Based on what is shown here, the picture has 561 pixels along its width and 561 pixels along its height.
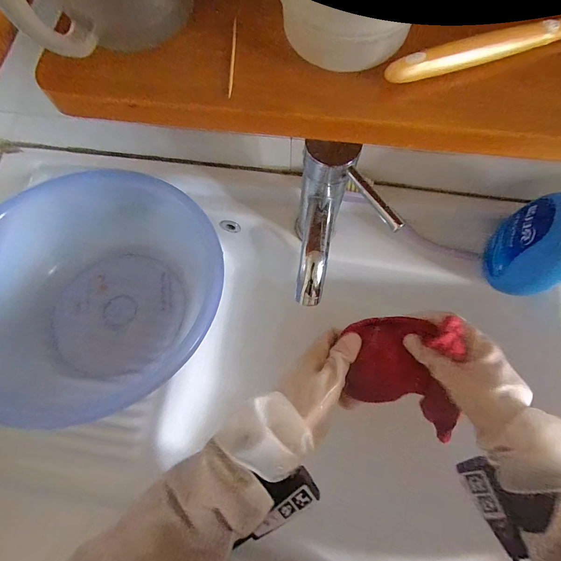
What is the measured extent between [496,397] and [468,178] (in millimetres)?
305

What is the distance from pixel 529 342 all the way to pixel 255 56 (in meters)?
0.449

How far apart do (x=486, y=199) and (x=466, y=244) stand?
0.064m

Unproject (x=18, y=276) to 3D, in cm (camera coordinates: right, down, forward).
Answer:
(-35.6, -0.5, 44.6)

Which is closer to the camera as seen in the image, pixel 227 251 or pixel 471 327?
pixel 471 327

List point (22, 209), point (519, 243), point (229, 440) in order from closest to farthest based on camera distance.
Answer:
point (229, 440) < point (519, 243) < point (22, 209)

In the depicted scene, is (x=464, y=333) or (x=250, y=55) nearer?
(x=250, y=55)

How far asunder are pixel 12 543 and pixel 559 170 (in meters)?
0.893

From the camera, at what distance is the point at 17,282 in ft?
1.452

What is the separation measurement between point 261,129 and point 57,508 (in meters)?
0.660

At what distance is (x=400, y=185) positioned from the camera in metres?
0.490

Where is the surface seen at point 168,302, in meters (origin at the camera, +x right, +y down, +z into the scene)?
(-0.172, 0.033, 0.504)

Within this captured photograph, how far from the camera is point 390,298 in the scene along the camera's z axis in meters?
0.522

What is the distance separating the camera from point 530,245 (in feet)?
1.181

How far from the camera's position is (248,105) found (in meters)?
0.186

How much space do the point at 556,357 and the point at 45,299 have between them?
2.198 feet

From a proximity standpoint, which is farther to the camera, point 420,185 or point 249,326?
point 249,326

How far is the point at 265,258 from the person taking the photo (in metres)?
0.628

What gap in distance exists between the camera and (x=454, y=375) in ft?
1.008

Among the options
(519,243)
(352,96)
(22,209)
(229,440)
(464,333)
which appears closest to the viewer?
(352,96)

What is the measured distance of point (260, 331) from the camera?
0.631 metres

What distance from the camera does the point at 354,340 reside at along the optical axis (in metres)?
0.344

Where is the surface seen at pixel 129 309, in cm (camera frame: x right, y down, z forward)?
(-22.7, 4.4, 49.5)
